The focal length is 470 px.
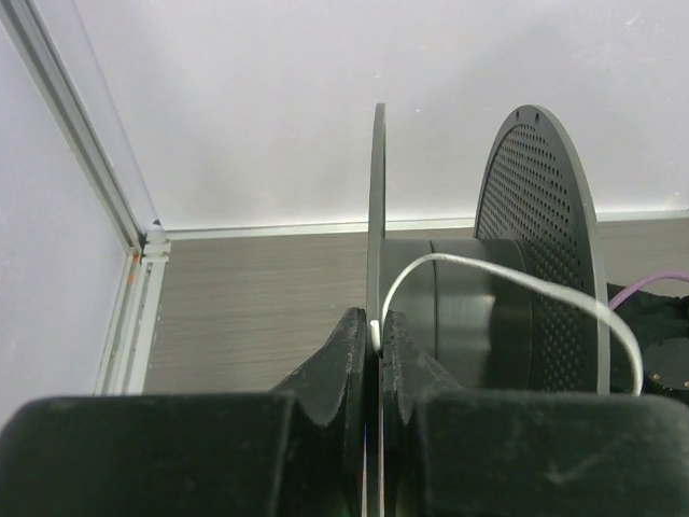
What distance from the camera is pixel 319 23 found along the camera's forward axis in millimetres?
599

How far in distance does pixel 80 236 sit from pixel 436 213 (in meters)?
0.592

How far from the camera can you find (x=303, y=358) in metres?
0.708

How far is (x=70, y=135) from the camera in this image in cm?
66.7

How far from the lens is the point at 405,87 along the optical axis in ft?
2.227

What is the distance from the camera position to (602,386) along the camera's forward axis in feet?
0.404

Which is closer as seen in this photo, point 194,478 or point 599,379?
point 194,478

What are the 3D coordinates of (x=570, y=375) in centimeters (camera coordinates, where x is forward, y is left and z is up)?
(14.0, -7.1, -3.7)

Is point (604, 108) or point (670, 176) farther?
point (670, 176)

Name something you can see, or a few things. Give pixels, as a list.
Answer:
- cable [537, 285]

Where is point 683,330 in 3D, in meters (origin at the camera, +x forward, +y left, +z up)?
(0.666, -0.517, -0.109)

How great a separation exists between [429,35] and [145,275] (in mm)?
588

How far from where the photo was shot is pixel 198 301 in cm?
76.5

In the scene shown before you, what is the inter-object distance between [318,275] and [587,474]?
2.547 feet

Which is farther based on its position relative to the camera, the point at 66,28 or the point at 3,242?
the point at 66,28

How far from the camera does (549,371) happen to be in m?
0.154

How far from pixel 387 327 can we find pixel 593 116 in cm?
78.1

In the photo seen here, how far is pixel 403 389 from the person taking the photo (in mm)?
80
